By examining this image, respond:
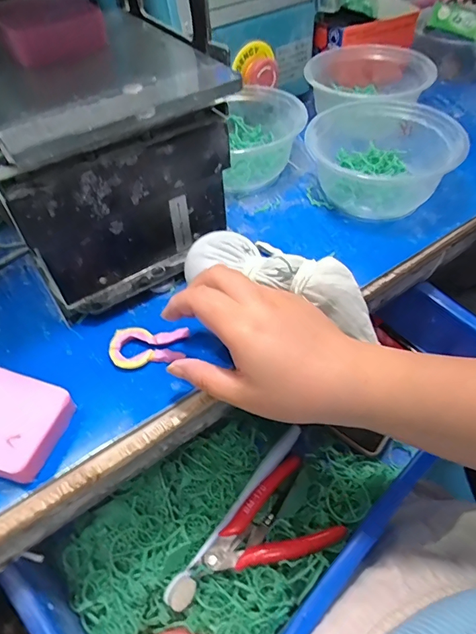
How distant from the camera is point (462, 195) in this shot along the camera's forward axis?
16.57 inches

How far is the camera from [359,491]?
0.379m

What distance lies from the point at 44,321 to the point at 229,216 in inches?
7.57

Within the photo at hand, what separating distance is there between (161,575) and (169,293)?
222 millimetres

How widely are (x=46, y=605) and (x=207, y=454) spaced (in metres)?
0.163

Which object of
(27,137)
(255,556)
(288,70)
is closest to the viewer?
(27,137)

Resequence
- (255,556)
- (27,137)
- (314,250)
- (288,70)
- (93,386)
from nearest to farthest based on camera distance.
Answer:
1. (27,137)
2. (93,386)
3. (255,556)
4. (314,250)
5. (288,70)

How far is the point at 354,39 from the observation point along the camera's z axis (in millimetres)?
509

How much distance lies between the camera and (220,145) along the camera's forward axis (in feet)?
1.046

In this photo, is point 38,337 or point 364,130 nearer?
point 38,337

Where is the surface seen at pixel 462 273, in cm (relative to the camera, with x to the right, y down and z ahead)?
(47.8, -9.3, 92.9)

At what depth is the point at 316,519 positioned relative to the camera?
37.3 cm

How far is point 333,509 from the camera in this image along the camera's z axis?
0.371m

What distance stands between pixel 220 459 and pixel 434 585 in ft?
0.624

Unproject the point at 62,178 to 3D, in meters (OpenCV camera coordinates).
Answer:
(-0.108, -0.085, 0.269)

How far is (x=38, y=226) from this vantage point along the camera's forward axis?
0.277m

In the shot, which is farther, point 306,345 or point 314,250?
point 314,250

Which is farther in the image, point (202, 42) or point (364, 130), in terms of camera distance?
point (364, 130)

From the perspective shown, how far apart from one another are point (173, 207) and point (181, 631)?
1.027 feet

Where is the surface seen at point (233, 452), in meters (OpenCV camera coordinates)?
(-0.004, 0.126, 0.402)

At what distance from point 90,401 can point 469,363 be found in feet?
0.827

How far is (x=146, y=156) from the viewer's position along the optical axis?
0.954ft

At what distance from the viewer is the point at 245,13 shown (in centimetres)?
44.4
